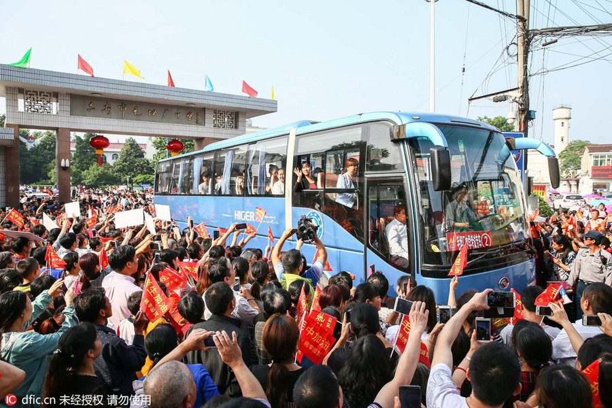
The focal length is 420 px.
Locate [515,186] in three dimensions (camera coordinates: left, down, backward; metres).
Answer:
(-3.22, -0.27, -6.46)

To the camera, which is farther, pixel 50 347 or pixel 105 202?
pixel 105 202

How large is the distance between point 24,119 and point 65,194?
3.35m

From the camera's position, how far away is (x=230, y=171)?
34.6 ft

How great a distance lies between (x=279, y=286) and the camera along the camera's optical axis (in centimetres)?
429

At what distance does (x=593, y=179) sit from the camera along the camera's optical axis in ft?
172

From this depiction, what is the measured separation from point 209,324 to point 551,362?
7.68ft

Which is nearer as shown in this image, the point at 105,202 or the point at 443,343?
the point at 443,343

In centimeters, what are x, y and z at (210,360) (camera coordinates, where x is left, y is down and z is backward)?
(64, 105, -283)

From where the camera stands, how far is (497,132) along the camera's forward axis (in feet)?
21.6

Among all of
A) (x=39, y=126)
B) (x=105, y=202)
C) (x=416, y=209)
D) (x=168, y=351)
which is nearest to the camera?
(x=168, y=351)

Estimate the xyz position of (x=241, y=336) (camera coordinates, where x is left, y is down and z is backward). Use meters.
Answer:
(0.46, 0.95, -3.02)

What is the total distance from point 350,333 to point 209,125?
19.0m

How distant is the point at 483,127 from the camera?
6.46 meters

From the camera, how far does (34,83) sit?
1625 cm

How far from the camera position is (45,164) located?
66312 millimetres

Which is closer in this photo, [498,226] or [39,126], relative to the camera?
[498,226]

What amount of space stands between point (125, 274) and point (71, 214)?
563 cm

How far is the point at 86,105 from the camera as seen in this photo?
18.2 m

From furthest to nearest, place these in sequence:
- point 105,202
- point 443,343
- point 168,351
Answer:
point 105,202 → point 168,351 → point 443,343

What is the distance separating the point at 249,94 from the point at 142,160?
165 feet

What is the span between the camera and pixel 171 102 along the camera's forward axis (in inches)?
765

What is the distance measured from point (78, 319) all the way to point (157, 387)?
5.14ft
